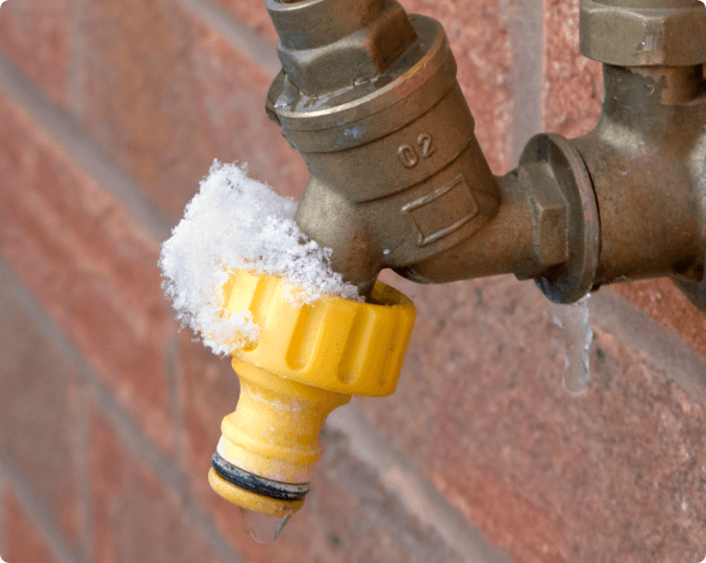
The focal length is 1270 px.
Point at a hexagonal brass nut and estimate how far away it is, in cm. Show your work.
Position in the image: (545, 218)
Opposite edges: (541, 163), (548, 267)
Span in the image = √((548 - 541)² + (267 - 163)²) = 104 px
Real span ≈ 1.8 cm
Depth = focal length · real span / span in the image = 1270 · 1.8 / 104 = 22.0 cm
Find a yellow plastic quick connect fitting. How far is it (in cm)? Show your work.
Position in the image: (299, 385)
Opposite edges: (232, 502), (378, 282)
Span in the image = √((378 - 232)² + (502 - 282)²) = 264 px
Real span ≈ 4.5 cm
Depth = focal length · real span / span in the image = 1270 · 4.5 / 264 = 21.6 cm
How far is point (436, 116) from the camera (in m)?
0.20
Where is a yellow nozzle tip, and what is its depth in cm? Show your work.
Position in the image: (251, 497)
Opposite edges: (208, 483), (294, 512)
Span in the image = √((294 - 208)² + (512 - 483)²) = 91 px
Real span ≈ 1.6 cm
Depth = focal length · real span / span in the image = 1270 · 1.6 / 91 = 22.3 cm
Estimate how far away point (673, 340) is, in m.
0.24
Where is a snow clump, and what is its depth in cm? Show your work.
Position in the image: (241, 244)
Opposite edges: (164, 276), (329, 249)
Span in the image = √((329 - 164)² + (276 - 249)²) = 167 px
Real span ≈ 2.9 cm
Depth = focal length · real span / span in the image = 1270 · 2.9 / 167 = 22.1 cm
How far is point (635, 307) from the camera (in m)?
0.25
